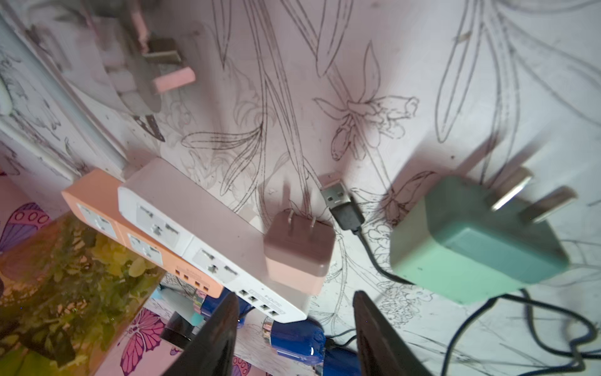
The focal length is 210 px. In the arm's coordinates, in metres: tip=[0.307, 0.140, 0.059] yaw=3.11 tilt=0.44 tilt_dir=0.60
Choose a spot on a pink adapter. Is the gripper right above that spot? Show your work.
Pink adapter: at (296, 253)
Going straight down, the gripper lands at: (327, 214)
Error right in the picture ≈ -0.010 m
Error up in the picture ≈ -0.008 m
Picture right, in the arm's axes = (cos(yaw), sin(yaw)) = (cos(3.11), sin(3.11)) = (-1.000, 0.032)
Picture up, in the arm's axes = (-sin(yaw), cos(yaw)) = (-0.032, -1.000)
Move = error right × picture right + error up × picture up = -0.010 × (-1.000, 0.032) + (-0.008) × (-0.032, -1.000) = (0.010, 0.008) m
New position = tip + move = (0.307, 0.140) + (0.010, 0.008) = (0.317, 0.148) m
Distance to move = √(0.010² + 0.008²) = 0.013 m
Lined up (within 0.02 m)? 0.013 < 0.02, so yes
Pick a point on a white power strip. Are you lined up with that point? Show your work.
White power strip: at (195, 234)
Going straight down, the gripper lands at: (327, 214)
Error right in the picture ≈ -0.081 m
Error up in the picture ≈ -0.018 m
Picture right, in the arm's axes = (cos(yaw), sin(yaw)) = (cos(3.11), sin(3.11)) = (-1.000, 0.032)
Picture up, in the arm's axes = (-sin(yaw), cos(yaw)) = (-0.032, -1.000)
Move = error right × picture right + error up × picture up = -0.081 × (-1.000, 0.032) + (-0.018) × (-0.032, -1.000) = (0.082, 0.015) m
New position = tip + move = (0.307, 0.140) + (0.082, 0.015) = (0.389, 0.155) m
Distance to move = √(0.082² + 0.015²) = 0.083 m
Lined up (within 0.02 m)? 0.083 ≥ 0.02, so no
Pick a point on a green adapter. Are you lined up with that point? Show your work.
Green adapter: at (472, 241)
Going straight down, the gripper lands at: (327, 214)
Error right in the picture ≈ 0.056 m
Error up in the picture ≈ 0.038 m, ignoring height (the point only appears below the landing spot because of the viewpoint)
Picture right, in the arm's axes = (cos(yaw), sin(yaw)) = (cos(3.11), sin(3.11)) = (-1.000, 0.032)
Picture up, in the arm's axes = (-sin(yaw), cos(yaw)) = (-0.032, -1.000)
Move = error right × picture right + error up × picture up = 0.056 × (-1.000, 0.032) + 0.038 × (-0.032, -1.000) = (-0.057, -0.036) m
New position = tip + move = (0.307, 0.140) + (-0.057, -0.036) = (0.250, 0.104) m
Distance to move = √((-0.057)² + (-0.036)²) = 0.067 m
Lined up (within 0.02 m)? 0.067 ≥ 0.02, so no
